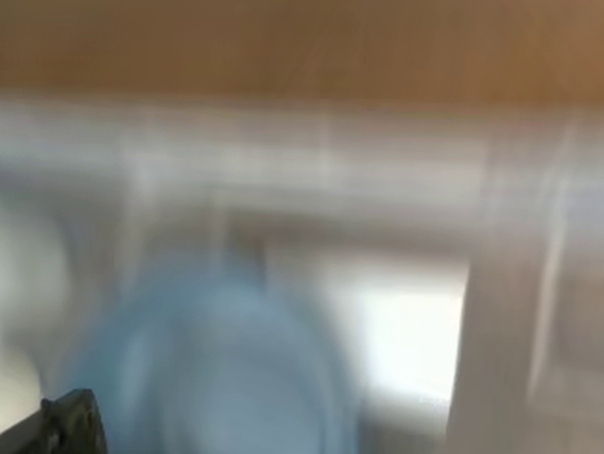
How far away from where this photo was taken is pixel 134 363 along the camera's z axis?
0.38 meters

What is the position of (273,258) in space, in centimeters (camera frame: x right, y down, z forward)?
(-1.6, 1.8, 37.2)

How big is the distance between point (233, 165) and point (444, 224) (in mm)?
146

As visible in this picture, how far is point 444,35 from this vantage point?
33.7 centimetres

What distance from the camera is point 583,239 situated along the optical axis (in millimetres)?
285

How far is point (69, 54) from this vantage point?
49.6 centimetres

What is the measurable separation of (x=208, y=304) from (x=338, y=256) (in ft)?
0.26

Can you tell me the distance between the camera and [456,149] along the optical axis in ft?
1.06

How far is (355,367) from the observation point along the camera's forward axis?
33.6cm

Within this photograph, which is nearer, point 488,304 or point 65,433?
point 65,433

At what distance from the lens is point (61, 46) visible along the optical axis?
502 mm

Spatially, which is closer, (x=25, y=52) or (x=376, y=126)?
(x=376, y=126)

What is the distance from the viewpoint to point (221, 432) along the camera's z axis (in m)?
0.34

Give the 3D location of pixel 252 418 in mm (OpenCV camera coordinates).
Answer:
(-25, 101, 335)

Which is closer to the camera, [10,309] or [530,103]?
[530,103]

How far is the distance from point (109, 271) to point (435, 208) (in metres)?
0.23

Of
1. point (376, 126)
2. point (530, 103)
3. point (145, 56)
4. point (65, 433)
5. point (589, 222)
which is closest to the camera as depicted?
point (65, 433)

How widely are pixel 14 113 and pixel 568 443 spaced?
0.47 m

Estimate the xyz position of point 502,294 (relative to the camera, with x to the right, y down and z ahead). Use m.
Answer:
(0.100, 0.033, 0.302)

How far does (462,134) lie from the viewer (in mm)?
324

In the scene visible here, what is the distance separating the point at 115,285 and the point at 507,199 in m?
0.27

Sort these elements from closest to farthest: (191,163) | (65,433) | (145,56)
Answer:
(65,433) < (191,163) < (145,56)

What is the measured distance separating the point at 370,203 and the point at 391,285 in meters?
0.05
